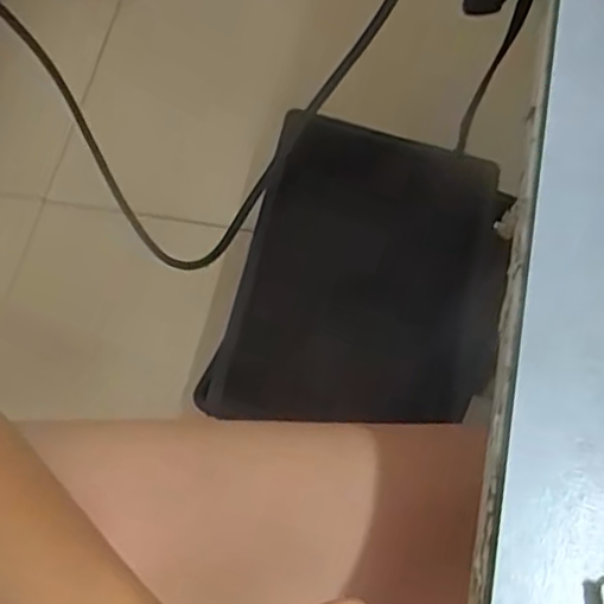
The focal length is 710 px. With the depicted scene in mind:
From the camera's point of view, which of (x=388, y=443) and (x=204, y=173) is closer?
(x=388, y=443)

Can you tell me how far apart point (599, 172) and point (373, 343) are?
778 millimetres

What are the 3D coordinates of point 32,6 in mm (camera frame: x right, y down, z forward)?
(-501, -546, 1392)

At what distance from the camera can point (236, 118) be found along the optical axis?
1918 mm

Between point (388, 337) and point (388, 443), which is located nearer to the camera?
point (388, 443)

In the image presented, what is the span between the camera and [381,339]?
1060mm

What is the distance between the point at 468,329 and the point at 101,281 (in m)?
0.609

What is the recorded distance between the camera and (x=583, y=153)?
0.990 feet

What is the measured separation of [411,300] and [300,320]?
6.62 inches

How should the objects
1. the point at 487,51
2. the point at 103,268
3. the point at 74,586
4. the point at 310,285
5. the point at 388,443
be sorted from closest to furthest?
1. the point at 74,586
2. the point at 388,443
3. the point at 487,51
4. the point at 310,285
5. the point at 103,268

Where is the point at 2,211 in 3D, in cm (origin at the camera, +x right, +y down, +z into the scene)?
(-49.4, -14.6, 120.9)

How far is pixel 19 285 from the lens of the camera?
121.4cm

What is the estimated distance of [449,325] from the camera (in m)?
1.027

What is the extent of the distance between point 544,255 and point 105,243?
1003mm

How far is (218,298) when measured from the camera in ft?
3.920

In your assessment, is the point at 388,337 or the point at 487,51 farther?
the point at 388,337

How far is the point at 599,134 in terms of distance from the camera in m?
0.303

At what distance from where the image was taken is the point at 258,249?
3.418 feet

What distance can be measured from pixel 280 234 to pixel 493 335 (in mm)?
334

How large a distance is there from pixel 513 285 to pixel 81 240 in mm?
1034

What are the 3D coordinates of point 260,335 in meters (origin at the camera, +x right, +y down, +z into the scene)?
(-0.063, 0.052, 1.087)

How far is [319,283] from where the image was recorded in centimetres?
104.7

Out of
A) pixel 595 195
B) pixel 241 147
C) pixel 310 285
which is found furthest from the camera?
pixel 241 147
